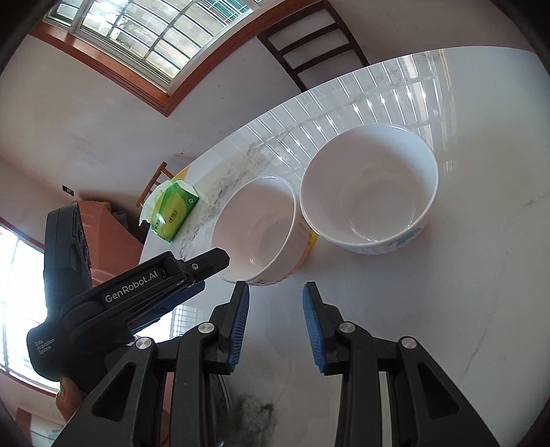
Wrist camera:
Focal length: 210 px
Q1. Does the camera see point <338, 161> at a greater distance than point <136, 217>? Return a boolean.
A1. False

Q2. Do you think point <316, 238> or point <424, 243> is closer to the camera? Tell me briefly.
A2. Looks like point <424, 243>.

Q3. Estimate, in the real 3D scene, the distance from point <217, 317> to point <136, 217>. Tell me briefly.
A3. Straight line: 251.4 centimetres.

Q4. How far into the scene is point <217, 401>, counting from the camera? Tell me briefly.
A4. I'd say 17.2 centimetres.

Q5. Compute the depth of point <292, 373> in camera coordinates. Tell me briefly.
A5. Maybe 17.6 centimetres.

Q6. Guess how far point <217, 317> is from the lens. Tell me briefly.
A6. I'd estimate 8.8 centimetres.

